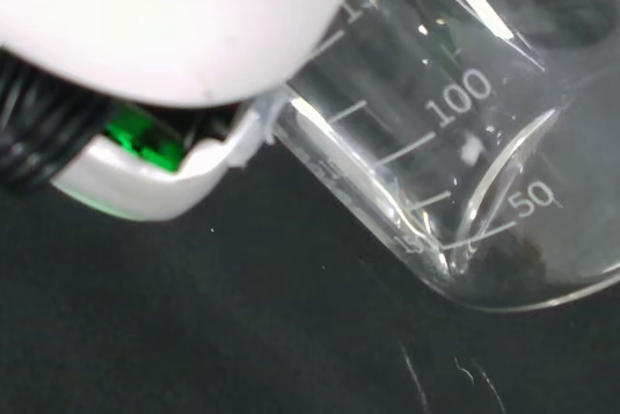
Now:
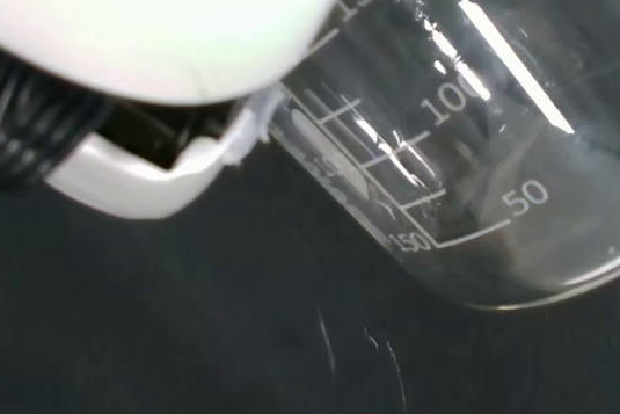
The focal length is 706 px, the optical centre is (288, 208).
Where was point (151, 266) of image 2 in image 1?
[225, 298]
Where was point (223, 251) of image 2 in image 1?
[297, 277]
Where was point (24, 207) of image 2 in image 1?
[97, 250]
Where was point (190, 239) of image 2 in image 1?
[263, 268]
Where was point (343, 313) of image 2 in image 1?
[435, 333]
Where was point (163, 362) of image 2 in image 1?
[248, 395]
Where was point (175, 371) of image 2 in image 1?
[261, 404]
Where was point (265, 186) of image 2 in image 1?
[335, 207]
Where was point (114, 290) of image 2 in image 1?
[191, 325]
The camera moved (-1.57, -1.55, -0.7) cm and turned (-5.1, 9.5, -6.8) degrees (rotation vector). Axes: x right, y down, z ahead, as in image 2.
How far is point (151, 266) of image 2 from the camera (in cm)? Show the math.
In image 1: (225, 298)
Lens distortion: small
Without the rotation = (225, 298) rotated by (5.1, -9.5, 6.8) degrees = (98, 221)
Parallax in x = 98 − 151 = -53 px
Pixels from centre = 98 − 288 = -190 px
Depth = (focal length × move right − pixels from centre × move ahead) / parallax = (706 × (-1.57) − (-190) × (-0.7)) / (-53) = (-1108.42 − 133) / (-53) = -1241.42 / (-53) = 23.4 cm
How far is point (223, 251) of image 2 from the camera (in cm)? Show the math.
In image 1: (297, 277)
Lens distortion: small
Without the rotation = (297, 277) rotated by (5.1, -9.5, 6.8) degrees = (175, 208)
Parallax in x = 175 − 223 = -48 px
Pixels from centre = 175 − 288 = -113 px
Depth = (focal length × move right − pixels from centre × move ahead) / parallax = (706 × (-1.57) − (-113) × (-0.7)) / (-48) = (-1108.42 − 79.1) / (-48) = -1187.52 / (-48) = 24.7 cm
